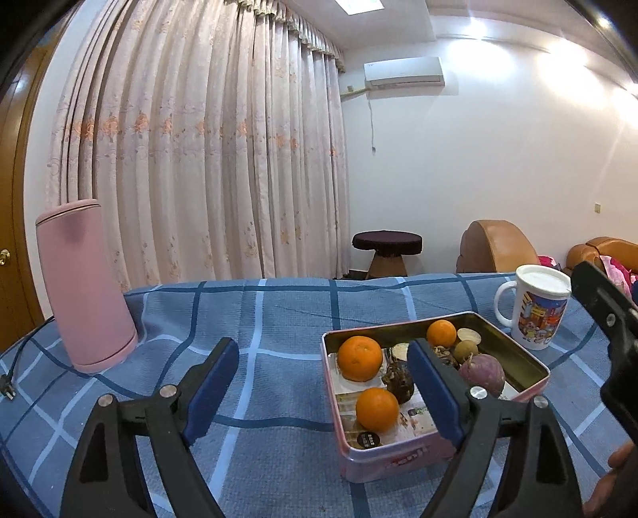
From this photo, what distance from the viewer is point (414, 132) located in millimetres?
2032

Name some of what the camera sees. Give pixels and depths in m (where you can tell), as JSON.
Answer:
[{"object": "tall pink jug", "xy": [83, 287]}, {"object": "blue checked tablecloth", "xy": [280, 318], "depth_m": 0.324}]

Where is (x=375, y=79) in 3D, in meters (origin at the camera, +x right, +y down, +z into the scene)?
(0.558, -1.994, 1.864)

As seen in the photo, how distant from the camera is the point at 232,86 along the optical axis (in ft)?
3.51

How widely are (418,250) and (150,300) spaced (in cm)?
200.7

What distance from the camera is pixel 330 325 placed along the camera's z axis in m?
0.32

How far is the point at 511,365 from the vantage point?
195 millimetres

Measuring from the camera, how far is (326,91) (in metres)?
1.91

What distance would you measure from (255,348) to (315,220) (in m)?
1.92

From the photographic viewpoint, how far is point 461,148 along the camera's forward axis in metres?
1.86

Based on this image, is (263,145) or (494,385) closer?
(494,385)

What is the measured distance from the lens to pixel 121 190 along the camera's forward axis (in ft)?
2.41

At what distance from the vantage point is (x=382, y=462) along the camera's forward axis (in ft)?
0.38

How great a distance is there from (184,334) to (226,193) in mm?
1155

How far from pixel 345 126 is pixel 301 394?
2747 millimetres

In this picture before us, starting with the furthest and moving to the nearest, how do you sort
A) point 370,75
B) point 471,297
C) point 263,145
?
point 370,75, point 263,145, point 471,297

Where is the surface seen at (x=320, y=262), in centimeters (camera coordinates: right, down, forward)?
(-0.2, -11.0, 226.6)

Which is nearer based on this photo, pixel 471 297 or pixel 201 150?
pixel 471 297
